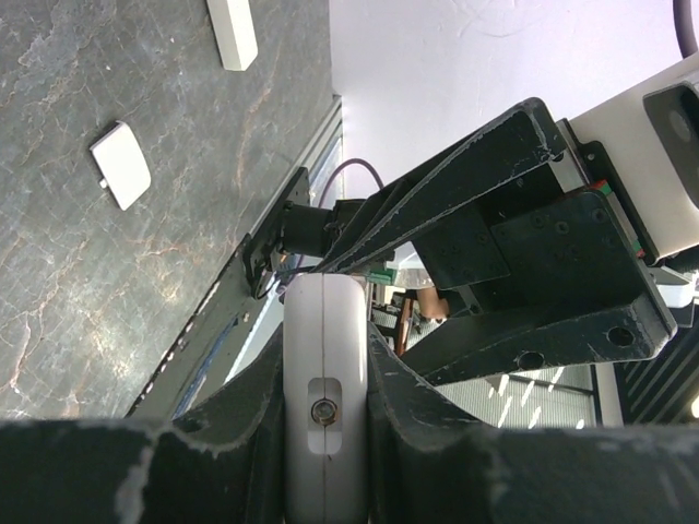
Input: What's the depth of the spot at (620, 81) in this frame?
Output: From the viewpoint of this photo, the spot at (620, 81) is 26.8 in away.
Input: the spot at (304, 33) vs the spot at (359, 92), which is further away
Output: As for the spot at (304, 33) and the spot at (359, 92), the farther away is the spot at (359, 92).
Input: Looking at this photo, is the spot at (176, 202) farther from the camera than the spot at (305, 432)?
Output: yes
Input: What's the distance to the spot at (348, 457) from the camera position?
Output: The camera sees the spot at (348, 457) at a depth of 3.3 in.
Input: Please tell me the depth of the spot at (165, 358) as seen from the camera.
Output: From the look of it, the spot at (165, 358) is 15.6 in from the camera.
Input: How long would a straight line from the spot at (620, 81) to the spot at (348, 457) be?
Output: distance from the spot at (620, 81) to the spot at (348, 457) is roughly 30.3 in
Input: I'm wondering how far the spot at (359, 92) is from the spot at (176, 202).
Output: Between the spot at (176, 202) and the spot at (359, 92), the distance is 19.5 in.
